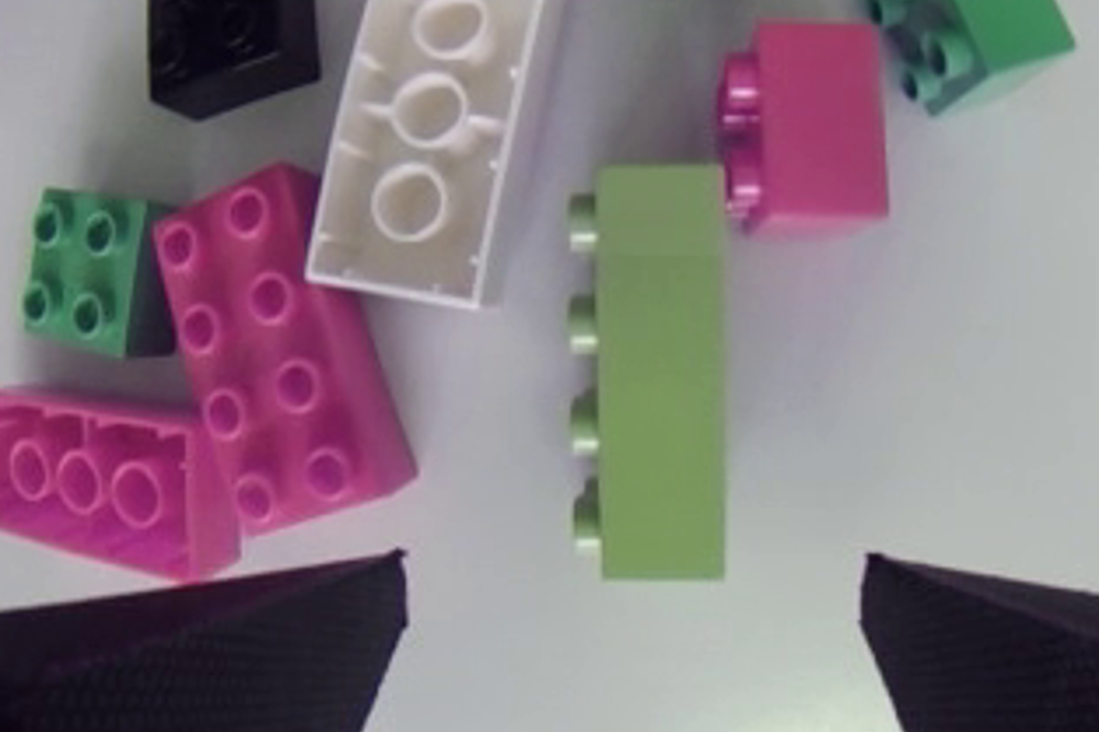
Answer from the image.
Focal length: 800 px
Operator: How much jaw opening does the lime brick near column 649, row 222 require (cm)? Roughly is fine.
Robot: 2 centimeters
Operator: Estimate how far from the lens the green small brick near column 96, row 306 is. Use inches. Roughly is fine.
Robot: 5 inches
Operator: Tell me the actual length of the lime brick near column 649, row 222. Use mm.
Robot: 61 millimeters
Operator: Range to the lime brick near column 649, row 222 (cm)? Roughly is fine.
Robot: 12 centimeters
